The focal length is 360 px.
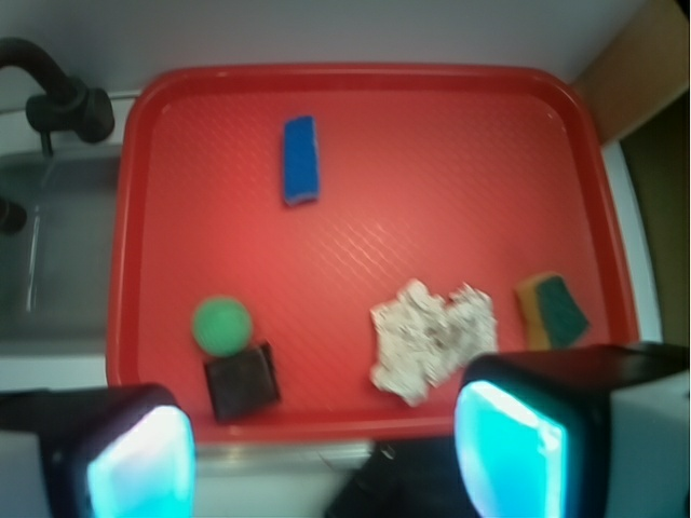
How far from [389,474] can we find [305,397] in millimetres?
86

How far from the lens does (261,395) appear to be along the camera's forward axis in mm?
257

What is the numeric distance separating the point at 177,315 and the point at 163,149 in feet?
0.491

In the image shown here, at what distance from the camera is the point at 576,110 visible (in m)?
0.334

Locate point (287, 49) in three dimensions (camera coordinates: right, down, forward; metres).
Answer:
(-0.037, -0.198, 0.320)

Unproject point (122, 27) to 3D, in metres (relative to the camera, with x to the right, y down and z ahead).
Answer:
(-0.179, -0.206, 0.288)

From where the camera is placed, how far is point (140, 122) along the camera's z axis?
1.009ft

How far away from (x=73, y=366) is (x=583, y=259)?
45.9cm

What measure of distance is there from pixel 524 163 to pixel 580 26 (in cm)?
13.3

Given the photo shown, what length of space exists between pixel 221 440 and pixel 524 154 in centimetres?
35.8

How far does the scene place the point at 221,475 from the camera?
26.7 centimetres

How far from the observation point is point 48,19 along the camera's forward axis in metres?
0.270

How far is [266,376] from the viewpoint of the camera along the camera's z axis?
0.259 metres

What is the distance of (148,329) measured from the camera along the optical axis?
28.6cm

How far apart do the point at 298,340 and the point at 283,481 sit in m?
0.109

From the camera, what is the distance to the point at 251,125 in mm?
321

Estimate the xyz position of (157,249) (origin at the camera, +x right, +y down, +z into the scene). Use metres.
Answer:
(-0.145, -0.012, 0.299)

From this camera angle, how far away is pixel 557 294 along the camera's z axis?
0.285 meters
